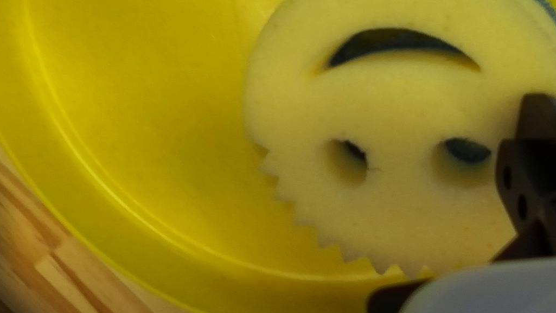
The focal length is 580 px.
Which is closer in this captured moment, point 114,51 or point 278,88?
point 278,88

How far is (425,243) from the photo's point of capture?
0.18 metres

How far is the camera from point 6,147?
24.4cm

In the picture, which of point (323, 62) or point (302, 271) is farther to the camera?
point (302, 271)

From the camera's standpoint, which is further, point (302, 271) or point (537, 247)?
point (302, 271)

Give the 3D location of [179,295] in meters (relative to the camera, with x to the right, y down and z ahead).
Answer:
(-0.042, 0.060, 0.257)

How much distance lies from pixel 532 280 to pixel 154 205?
0.21 meters

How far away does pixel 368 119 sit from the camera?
0.540 ft

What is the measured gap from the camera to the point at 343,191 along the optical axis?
0.590 feet

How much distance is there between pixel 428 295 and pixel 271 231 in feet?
0.59

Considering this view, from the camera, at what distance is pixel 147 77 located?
23.9 centimetres

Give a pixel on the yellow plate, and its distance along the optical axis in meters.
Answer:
[117, 52], 0.237 meters

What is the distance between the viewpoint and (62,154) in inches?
10.09

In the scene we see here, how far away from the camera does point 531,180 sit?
0.12m

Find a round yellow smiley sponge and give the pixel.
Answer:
[405,91]

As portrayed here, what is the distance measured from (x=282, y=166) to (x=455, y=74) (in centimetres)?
6.1

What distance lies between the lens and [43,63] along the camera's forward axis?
247mm

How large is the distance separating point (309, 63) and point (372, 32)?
0.066 feet

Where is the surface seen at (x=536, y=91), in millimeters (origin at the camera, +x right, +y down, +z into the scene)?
(67, -17, 146)
